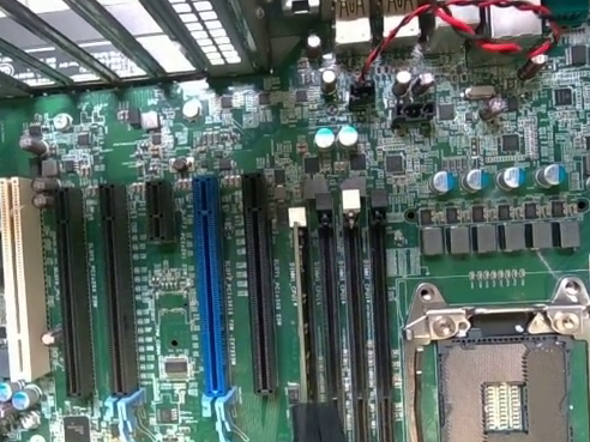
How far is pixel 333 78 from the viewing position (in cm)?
18.7

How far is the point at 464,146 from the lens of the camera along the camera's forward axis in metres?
0.19

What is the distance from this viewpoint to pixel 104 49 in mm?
170

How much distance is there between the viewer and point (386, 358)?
7.55 inches

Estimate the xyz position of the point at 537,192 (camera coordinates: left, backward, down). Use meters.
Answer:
(-0.097, -0.191, -0.011)

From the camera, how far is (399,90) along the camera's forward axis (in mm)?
191

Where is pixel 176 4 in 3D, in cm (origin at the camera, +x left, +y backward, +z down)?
(3.5, -13.9, -6.3)

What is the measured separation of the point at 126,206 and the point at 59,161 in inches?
1.48

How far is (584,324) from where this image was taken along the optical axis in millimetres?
186

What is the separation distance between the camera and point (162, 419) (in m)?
0.20

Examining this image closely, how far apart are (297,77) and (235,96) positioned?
2.7 cm

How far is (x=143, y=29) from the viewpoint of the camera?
15.8 centimetres

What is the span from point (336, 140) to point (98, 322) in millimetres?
129

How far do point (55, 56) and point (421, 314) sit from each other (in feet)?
0.57

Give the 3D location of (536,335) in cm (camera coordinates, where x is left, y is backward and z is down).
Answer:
(-9.5, -18.7, 4.6)

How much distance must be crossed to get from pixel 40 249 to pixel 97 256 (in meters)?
0.03

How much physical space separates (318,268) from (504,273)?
74 mm

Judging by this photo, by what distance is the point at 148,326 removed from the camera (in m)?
0.20
